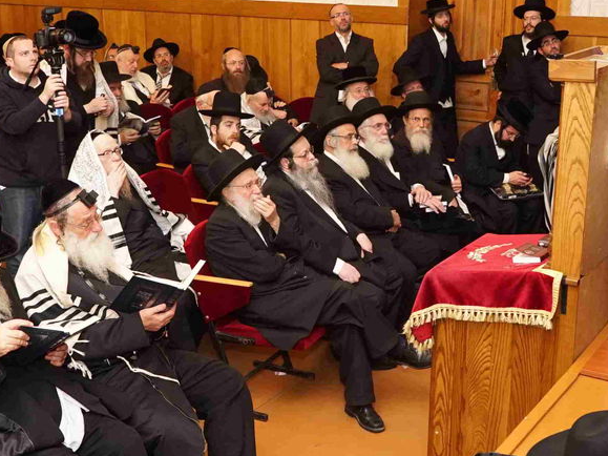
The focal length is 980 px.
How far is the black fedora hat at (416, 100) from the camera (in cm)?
665.0
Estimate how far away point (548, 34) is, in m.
6.350
